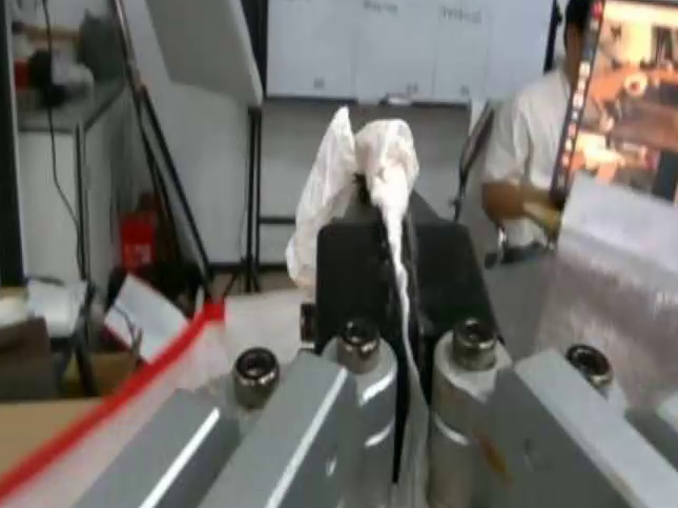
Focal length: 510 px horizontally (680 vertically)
* **3D dist point x=197, y=255 to point x=367, y=15 (feet):** 4
* **point x=549, y=43 camera distance (feet):** 10
* **point x=367, y=15 range from camera (feet):** 9
* **distance camera to point x=475, y=49 (feet):** 9
* **est. distance point x=179, y=265 to point x=475, y=49 (feet):** 6
